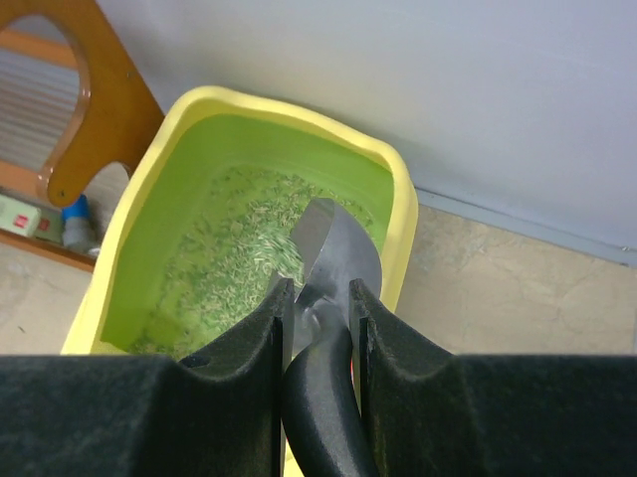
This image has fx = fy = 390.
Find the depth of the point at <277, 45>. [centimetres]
35.0
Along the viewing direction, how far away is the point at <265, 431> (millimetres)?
77
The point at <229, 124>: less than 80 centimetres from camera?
yes
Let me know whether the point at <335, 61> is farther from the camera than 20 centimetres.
yes
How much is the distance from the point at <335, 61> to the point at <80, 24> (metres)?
0.201
